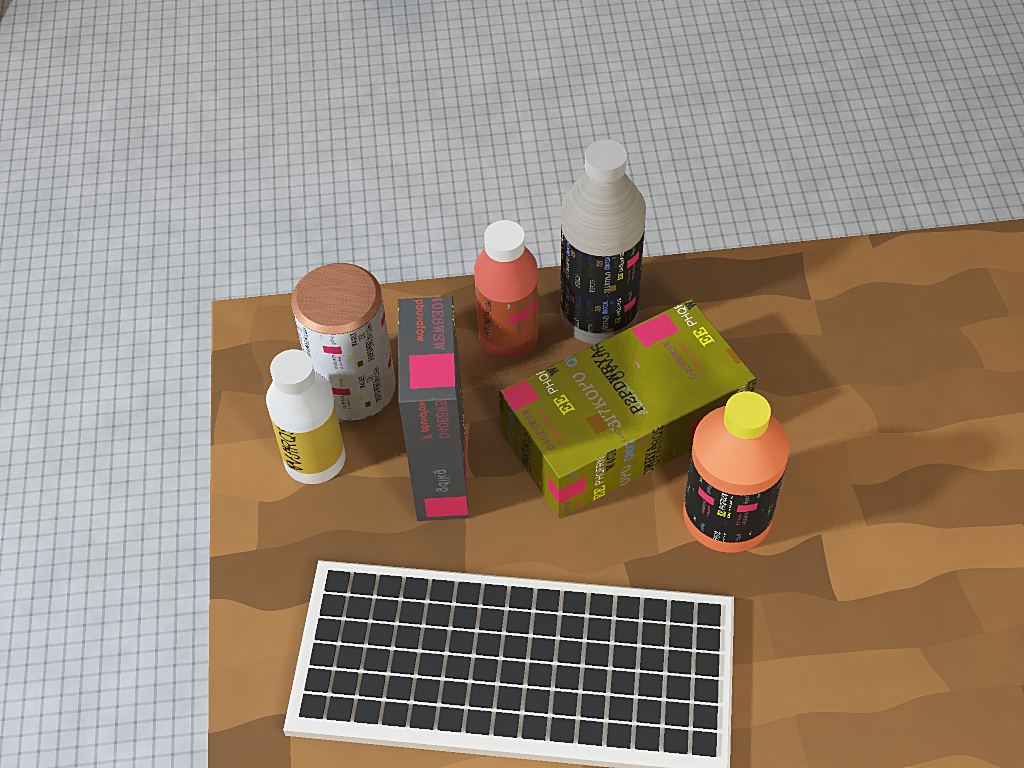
What distance is the box located at column 432, row 407 from the camera at?

approx. 96.8 cm

Tell me the distance between the camera and the keyboard located at column 515, row 668.

approx. 100.6 cm

Which of pixel column 712, row 649 or pixel column 587, row 141 is the shorter distance from the camera?

pixel column 712, row 649

Calculate the distance from the keyboard located at column 515, row 668 to the bottle located at column 601, row 247.

approx. 31.4 cm

I'm wondering how far the box located at column 432, row 407 is from pixel column 587, row 141.

approx. 171.2 cm

What's the as-the-crow-flies distance from pixel column 201, row 749 to pixel column 239, row 12?

approx. 148.4 cm

Which of these two is further from the camera: pixel column 201, row 749, pixel column 796, row 409?

pixel column 201, row 749

Depth-wise, how much farther is pixel column 239, row 12 than pixel column 581, row 465?

approx. 177.8 cm

